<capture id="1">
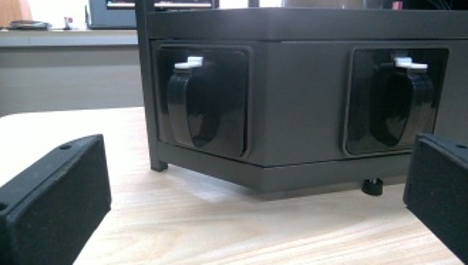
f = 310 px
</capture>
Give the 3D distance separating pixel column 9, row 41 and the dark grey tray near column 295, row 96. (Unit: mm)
1509 mm
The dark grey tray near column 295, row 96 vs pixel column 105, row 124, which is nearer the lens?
The dark grey tray near column 295, row 96
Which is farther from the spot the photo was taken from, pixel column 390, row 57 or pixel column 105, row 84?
Pixel column 105, row 84
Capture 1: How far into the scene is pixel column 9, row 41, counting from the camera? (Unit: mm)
1294 mm
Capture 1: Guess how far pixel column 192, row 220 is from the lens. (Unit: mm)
246 mm
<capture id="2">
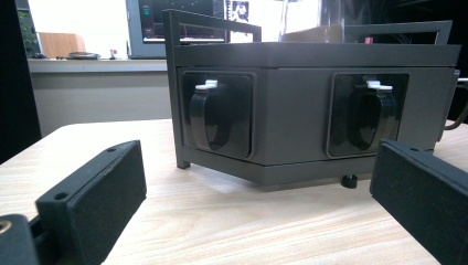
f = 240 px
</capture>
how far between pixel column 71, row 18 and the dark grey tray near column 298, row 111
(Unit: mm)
3828 mm
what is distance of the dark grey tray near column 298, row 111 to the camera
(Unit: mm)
247 mm
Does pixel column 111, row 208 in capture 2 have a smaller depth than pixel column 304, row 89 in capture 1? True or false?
True
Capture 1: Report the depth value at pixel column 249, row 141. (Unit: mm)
260 mm
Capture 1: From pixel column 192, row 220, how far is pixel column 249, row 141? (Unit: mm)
78 mm
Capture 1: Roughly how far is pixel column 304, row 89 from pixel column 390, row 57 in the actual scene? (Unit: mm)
78 mm
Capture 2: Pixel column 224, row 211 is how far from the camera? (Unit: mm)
237 mm
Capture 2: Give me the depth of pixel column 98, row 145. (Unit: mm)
430 mm
